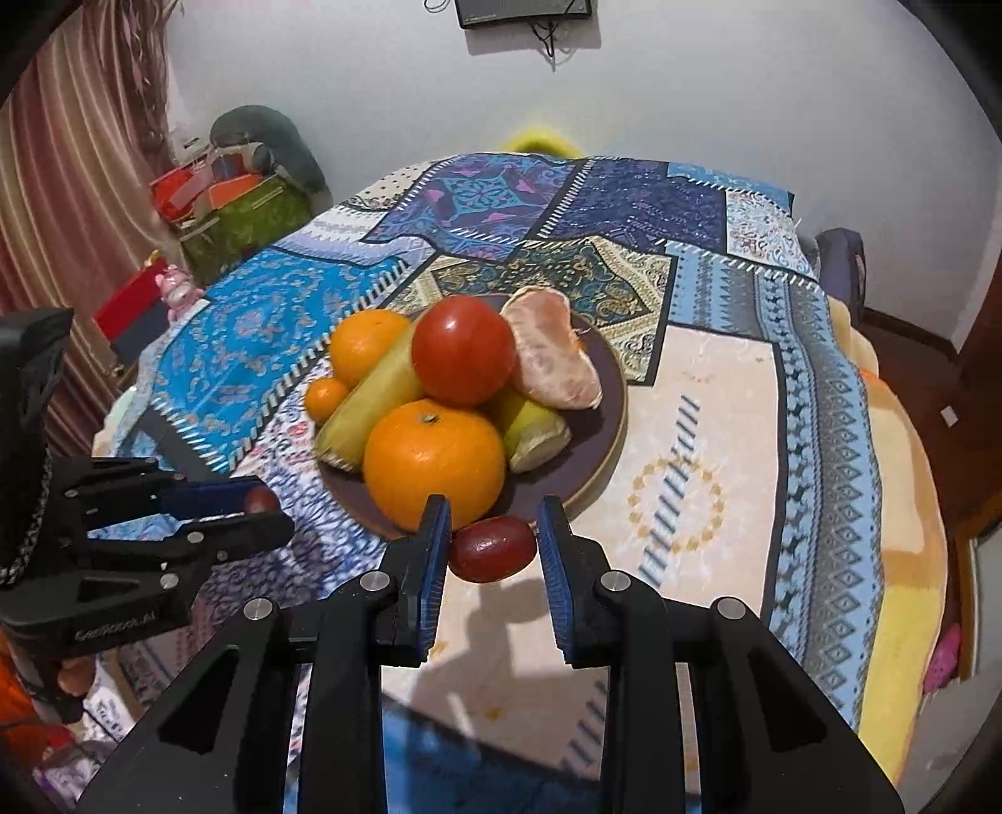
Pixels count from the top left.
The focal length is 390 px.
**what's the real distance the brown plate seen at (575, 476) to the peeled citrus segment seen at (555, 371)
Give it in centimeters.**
Close to 5.2 cm.

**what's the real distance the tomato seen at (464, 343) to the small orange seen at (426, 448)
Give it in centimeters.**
Close to 4.6 cm.

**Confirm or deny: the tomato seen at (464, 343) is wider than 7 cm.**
No

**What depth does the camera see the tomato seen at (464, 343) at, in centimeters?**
The tomato seen at (464, 343) sits about 15.7 cm away.

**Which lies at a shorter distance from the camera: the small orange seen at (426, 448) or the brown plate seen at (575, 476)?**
The small orange, by the look of it.

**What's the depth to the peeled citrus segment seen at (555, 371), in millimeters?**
Somewhere near 181 mm.

